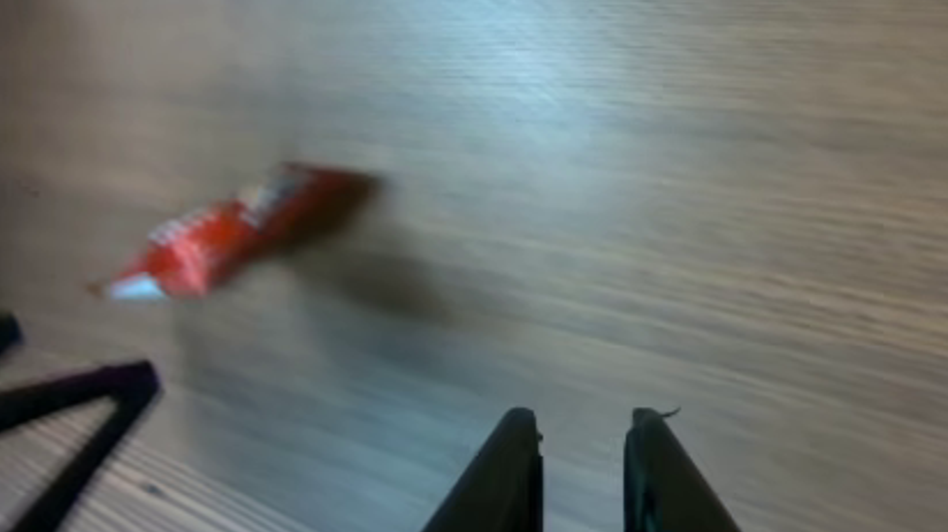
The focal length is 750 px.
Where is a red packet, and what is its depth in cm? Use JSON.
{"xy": [224, 236], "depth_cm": 29.7}
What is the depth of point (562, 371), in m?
0.248
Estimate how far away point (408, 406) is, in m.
0.280
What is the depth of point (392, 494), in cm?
28.5
